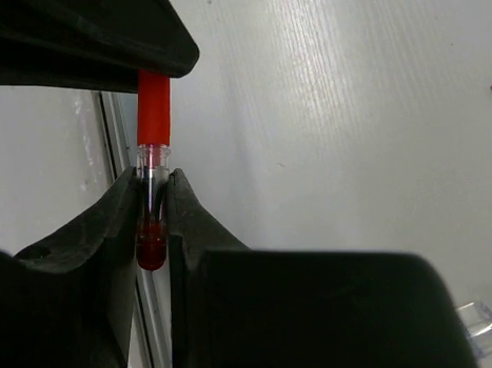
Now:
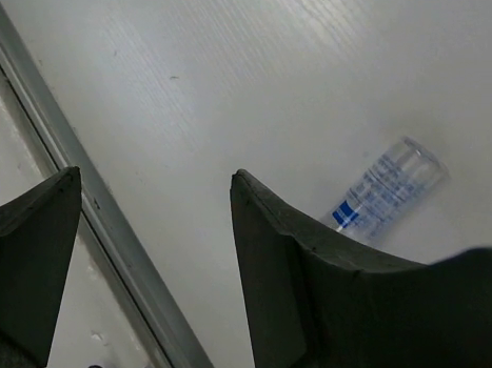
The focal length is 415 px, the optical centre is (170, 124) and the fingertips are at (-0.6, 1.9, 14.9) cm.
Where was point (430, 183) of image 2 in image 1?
[491, 348]
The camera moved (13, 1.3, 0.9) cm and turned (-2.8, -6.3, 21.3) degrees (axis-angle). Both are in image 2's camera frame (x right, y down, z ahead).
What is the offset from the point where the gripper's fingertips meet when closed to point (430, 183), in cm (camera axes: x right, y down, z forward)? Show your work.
In image 1: (491, 348)
Lens distortion: small
Corrected for the turn = (491, 348) rotated by (2.8, 6.3, -21.3) degrees = (627, 195)
Parallax in x = 627 - 430 = 197 px
Pixels from centre = 627 - 170 = 457 px
Depth = (focal length · move right - pixels from centre · move ahead) / parallax = (415 · 13 - 457 · 0.9) / 197 = (5395 - 411.3) / 197 = 4983.7 / 197 = 25.3 cm
Right of the camera ≈ 16.0 cm
Down from the camera ≈ 3.7 cm
Offset = (right, down, depth) - fingertips = (16.0, 3.7, 25.3) - (-0.6, 1.9, 14.9) = (16.6, 1.8, 10.4) cm
Is that point where the fingertips would close? no
